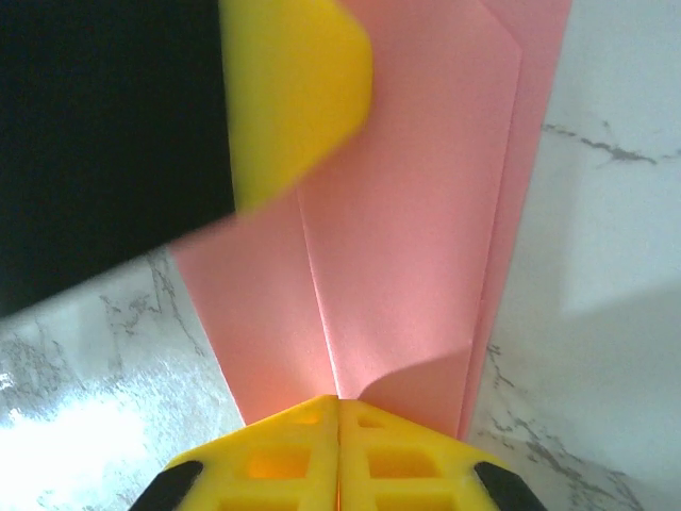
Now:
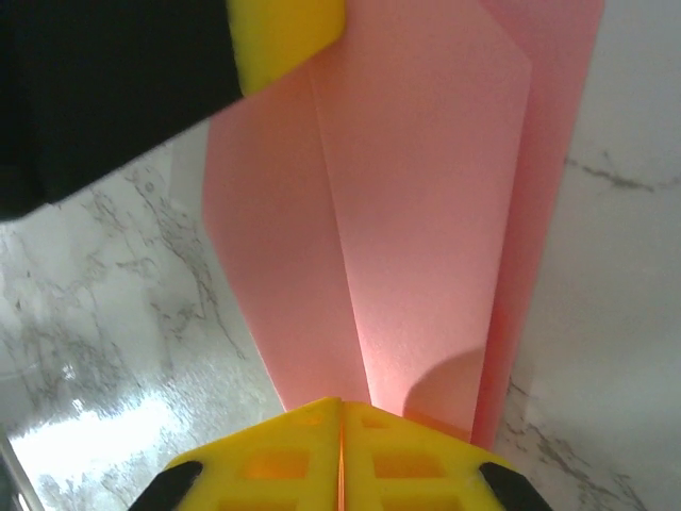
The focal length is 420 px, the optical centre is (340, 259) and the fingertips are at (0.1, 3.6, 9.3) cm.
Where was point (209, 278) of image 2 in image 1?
[165, 266]
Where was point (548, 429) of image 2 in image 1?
[538, 425]
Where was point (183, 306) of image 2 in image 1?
[136, 297]
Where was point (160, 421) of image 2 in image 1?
[107, 427]
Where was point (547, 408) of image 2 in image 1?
[537, 402]
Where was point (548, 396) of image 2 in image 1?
[538, 389]
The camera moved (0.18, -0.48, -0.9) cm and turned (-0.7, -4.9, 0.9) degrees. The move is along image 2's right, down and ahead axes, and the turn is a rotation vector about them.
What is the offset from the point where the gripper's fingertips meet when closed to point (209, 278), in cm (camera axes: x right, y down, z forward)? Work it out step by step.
Same point in image 1: (165, 266)
Lens distortion: small
Corrected for the turn = (165, 266) rotated by (0.7, 4.9, -0.9) degrees = (206, 263)
Disparity in y = 263 − 278 = -15 px
Pixels from centre = 263 − 259 = 4 px
Depth = (focal length × move down − pixels from centre × move ahead) ÷ disparity = (420 × (-0.48) − 4 × (-0.9)) ÷ (-15) = (-201.6 − (-3.6)) ÷ (-15) = -198 ÷ (-15) = 13.2 cm
Right of the camera = (x − centre x) × depth ÷ focal length = (209 − 340) × 13.2 ÷ 420 = -4.1 cm
Down from the camera = (y − centre y) × depth ÷ focal length = (278 − 259) × 13.2 ÷ 420 = 0.6 cm
From the fingertips = (right, down, depth) − fingertips = (-4.1, 0.6, 13.2) − (0.1, 3.6, 9.3) = (-4.2, -3.0, 3.9) cm
Between the fingers? no
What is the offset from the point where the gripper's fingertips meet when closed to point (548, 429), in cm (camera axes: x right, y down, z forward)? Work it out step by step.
Same point in image 1: (538, 425)
Lens distortion: small
Corrected for the turn = (538, 425) rotated by (0.7, 4.9, -0.9) degrees = (585, 423)
Disparity in x = 585 − 548 = 37 px
Pixels from centre = 585 − 340 = 245 px
Depth = (focal length × move right − pixels from centre × move ahead) ÷ disparity = (420 × 0.18 − 245 × (-0.9)) ÷ 37 = (75.6 − (-220.5)) ÷ 37 = 296.1 ÷ 37 = 8.0 cm
Right of the camera = (x − centre x) × depth ÷ focal length = (548 − 340) × 8.0 ÷ 420 = 4.0 cm
Down from the camera = (y − centre y) × depth ÷ focal length = (429 − 259) × 8.0 ÷ 420 = 3.2 cm
From the fingertips = (right, down, depth) − fingertips = (4.0, 3.2, 8.0) − (0.1, 3.6, 9.3) = (3.9, -0.4, -1.3) cm
Between the fingers? maybe
